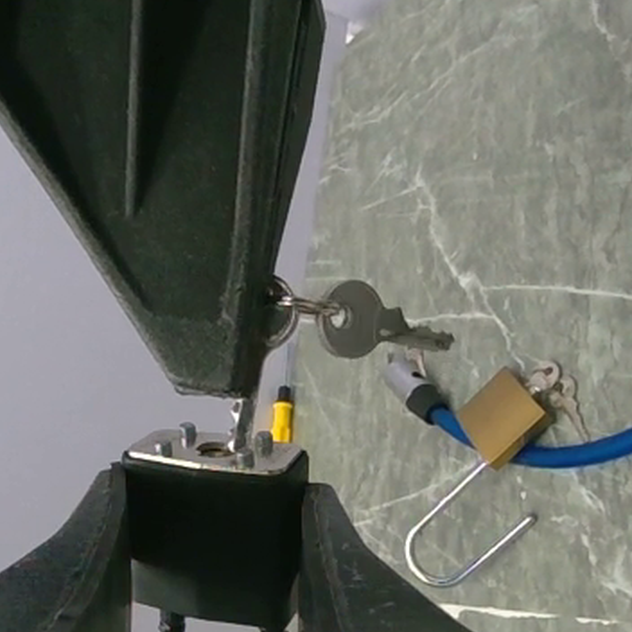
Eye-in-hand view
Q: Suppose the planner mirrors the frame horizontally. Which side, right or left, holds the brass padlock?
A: left
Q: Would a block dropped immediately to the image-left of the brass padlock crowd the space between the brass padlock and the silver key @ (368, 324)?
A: yes
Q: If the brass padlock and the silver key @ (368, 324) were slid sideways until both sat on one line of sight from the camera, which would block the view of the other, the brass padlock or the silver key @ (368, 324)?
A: the silver key
